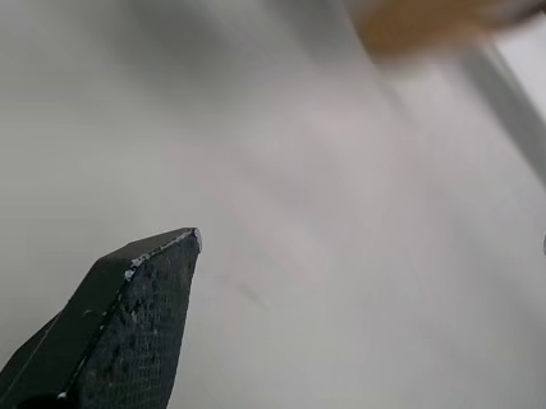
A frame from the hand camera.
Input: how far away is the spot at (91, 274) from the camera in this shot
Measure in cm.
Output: 7.5 cm
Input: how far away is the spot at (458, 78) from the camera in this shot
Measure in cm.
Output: 32.4 cm
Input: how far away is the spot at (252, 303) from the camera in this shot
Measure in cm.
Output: 16.1 cm
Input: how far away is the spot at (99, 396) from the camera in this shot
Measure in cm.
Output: 6.3 cm
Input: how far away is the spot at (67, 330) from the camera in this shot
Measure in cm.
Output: 6.5 cm
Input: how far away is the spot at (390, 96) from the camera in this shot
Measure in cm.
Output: 25.9 cm
